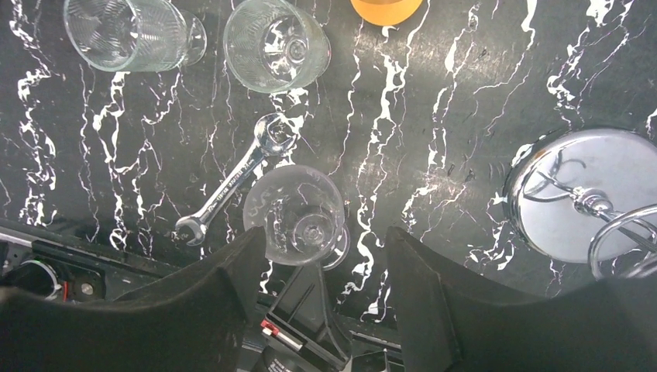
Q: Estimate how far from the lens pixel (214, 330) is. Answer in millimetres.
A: The depth is 81 millimetres.
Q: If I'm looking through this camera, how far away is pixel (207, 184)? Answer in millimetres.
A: 426 millimetres.
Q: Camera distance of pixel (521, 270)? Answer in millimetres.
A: I'd say 388 millimetres.
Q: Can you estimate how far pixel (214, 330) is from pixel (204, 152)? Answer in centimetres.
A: About 36.2 centimetres, straight-line.
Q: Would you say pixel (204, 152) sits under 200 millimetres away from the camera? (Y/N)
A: N
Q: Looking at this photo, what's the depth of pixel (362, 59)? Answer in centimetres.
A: 34.4 centimetres.
